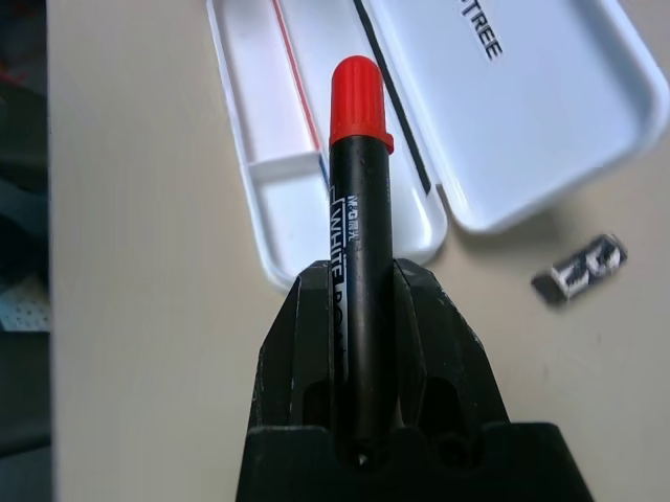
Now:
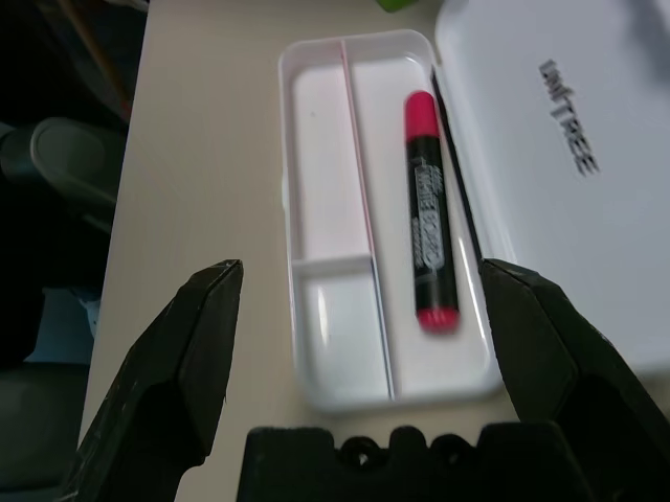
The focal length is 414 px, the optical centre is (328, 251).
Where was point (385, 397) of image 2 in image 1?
hidden
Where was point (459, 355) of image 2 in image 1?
[404, 230]
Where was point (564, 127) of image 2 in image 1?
[474, 22]
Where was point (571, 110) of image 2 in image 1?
[478, 6]
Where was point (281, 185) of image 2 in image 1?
[222, 102]
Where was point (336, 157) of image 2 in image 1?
[272, 72]
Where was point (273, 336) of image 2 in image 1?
[236, 236]
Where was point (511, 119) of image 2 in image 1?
[428, 24]
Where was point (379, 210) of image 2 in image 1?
[319, 117]
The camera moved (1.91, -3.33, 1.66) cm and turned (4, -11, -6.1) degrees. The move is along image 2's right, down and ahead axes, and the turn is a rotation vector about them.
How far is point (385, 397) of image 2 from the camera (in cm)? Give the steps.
Same point in image 1: hidden, so can't triangulate
Depth ≈ 16.6 cm
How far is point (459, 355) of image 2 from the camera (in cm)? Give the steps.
Same point in image 1: (404, 230)
Lens distortion: small
With the camera's turn undone = (404, 230) rotated by (-4, 11, 6.1) degrees = (490, 272)
Parallax in y = 272 - 355 = -83 px
Pixels from centre = 272 - 251 = 21 px
Depth = (focal length · move down - pixels from centre · move ahead) / parallax = (414 · (-3.33) - 21 · 1.66) / (-83) = (-1378.62 - 34.86) / (-83) = -1413.48 / (-83) = 17.0 cm
